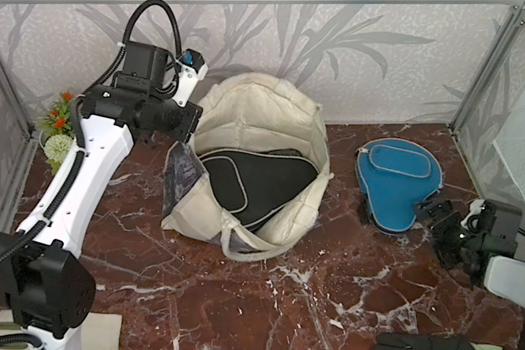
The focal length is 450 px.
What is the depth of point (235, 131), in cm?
104.7
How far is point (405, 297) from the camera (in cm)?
92.6
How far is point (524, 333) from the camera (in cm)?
50.2
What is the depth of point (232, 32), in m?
1.064
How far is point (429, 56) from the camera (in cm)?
112.1
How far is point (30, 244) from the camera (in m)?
0.502
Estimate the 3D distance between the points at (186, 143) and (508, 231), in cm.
54.6
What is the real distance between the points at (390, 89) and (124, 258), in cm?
80.0
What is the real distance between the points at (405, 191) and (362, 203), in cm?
10.4
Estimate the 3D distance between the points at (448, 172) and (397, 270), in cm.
33.4
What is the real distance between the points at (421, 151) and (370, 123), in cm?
17.5
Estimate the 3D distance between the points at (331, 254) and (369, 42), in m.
0.510
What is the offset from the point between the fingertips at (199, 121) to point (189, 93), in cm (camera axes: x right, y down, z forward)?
-1.2, -3.7, -9.9
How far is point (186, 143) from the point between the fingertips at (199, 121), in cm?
11.2
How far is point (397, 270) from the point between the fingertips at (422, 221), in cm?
11.7
